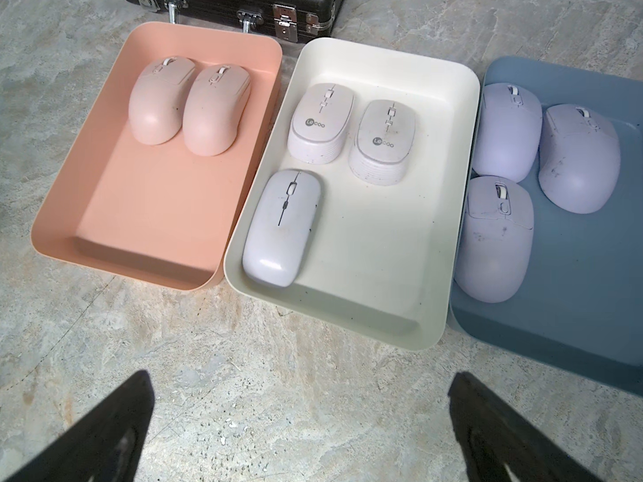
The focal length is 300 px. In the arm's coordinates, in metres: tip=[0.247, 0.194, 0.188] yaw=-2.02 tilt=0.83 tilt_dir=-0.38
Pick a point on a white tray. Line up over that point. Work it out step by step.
White tray: at (370, 257)
Going straight down, the gripper lands at: (309, 362)
Gap right in the picture ≈ 0.061 m
Gap up in the picture ≈ 0.089 m
Picture right, in the arm's axes = (cos(yaw), sin(yaw)) = (cos(-2.02), sin(-2.02)) = (-0.434, -0.901)
Picture up, in the arm's axes = (-sin(yaw), cos(yaw)) = (0.901, -0.434)
Move = gap right * picture right + gap up * picture up = 0.061 * (-0.434, -0.901) + 0.089 * (0.901, -0.434) = (0.054, -0.094) m
New position = tip + move = (0.247, 0.194) + (0.054, -0.094) = (0.301, 0.100) m
Length of the move = sqrt(0.054^2 + (-0.094)^2) = 0.108 m
Lined up to begin with (within 0.02 m)? 0.108 >= 0.02, so no
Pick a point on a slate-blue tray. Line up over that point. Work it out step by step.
Slate-blue tray: at (600, 289)
Going straight down, the gripper lands at: (309, 362)
Gap right in the picture ≈ 0.266 m
Gap up in the picture ≈ 0.061 m
Picture right, in the arm's axes = (cos(yaw), sin(yaw)) = (cos(-2.02), sin(-2.02)) = (-0.434, -0.901)
Picture up, in the arm's axes = (-sin(yaw), cos(yaw)) = (0.901, -0.434)
Move = gap right * picture right + gap up * picture up = 0.266 * (-0.434, -0.901) + 0.061 * (0.901, -0.434) = (-0.060, -0.266) m
New position = tip + move = (0.247, 0.194) + (-0.060, -0.266) = (0.187, -0.072) m
Length of the move = sqrt((-0.060)^2 + (-0.266)^2) = 0.273 m
Lined up to begin with (within 0.02 m)? 0.273 >= 0.02, so no
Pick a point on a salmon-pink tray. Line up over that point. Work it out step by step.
Salmon-pink tray: at (151, 225)
Going straight down, the gripper lands at: (309, 362)
Gap right in the picture ≈ -0.168 m
Gap up in the picture ≈ 0.122 m
Picture right, in the arm's axes = (cos(yaw), sin(yaw)) = (cos(-2.02), sin(-2.02)) = (-0.434, -0.901)
Picture up, in the arm's axes = (-sin(yaw), cos(yaw)) = (0.901, -0.434)
Move = gap right * picture right + gap up * picture up = -0.168 * (-0.434, -0.901) + 0.122 * (0.901, -0.434) = (0.183, 0.098) m
New position = tip + move = (0.247, 0.194) + (0.183, 0.098) = (0.430, 0.292) m
Length of the move = sqrt(0.183^2 + 0.098^2) = 0.208 m
Lined up to begin with (within 0.02 m)? 0.208 >= 0.02, so no
